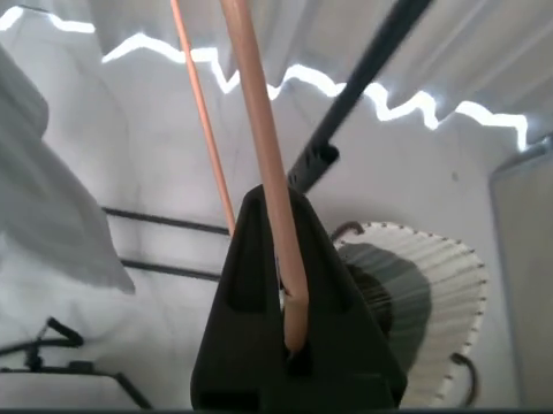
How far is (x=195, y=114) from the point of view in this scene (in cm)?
123.1

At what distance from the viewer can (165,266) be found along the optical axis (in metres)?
1.05

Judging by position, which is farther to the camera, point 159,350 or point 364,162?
point 364,162

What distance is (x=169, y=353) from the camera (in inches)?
39.17

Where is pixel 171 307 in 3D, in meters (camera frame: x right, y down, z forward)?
(-0.302, 0.286, 1.032)

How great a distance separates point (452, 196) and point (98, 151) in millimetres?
1213

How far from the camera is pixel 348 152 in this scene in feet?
4.37

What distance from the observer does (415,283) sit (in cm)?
95.5

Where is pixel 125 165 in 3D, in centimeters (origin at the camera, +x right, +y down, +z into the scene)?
(-47.8, -13.3, 112.8)

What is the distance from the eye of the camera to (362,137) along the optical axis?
1.37 m

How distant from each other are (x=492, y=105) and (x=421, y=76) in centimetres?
30.3

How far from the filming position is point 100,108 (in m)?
1.17

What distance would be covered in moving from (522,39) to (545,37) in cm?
5.1

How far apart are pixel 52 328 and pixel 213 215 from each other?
546 mm

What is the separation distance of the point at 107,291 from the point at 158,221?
0.805 ft

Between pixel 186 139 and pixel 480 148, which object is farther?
pixel 480 148

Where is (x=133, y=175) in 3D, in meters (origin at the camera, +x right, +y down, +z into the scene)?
(-0.450, -0.100, 1.125)

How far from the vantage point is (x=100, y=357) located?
3.121ft

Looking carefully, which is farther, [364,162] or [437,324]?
[364,162]

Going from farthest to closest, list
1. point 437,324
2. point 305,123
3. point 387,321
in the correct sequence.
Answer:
point 305,123 → point 387,321 → point 437,324

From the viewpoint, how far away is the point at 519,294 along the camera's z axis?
4.035ft

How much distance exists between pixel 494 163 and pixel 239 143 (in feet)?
3.19

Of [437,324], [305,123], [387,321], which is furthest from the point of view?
[305,123]
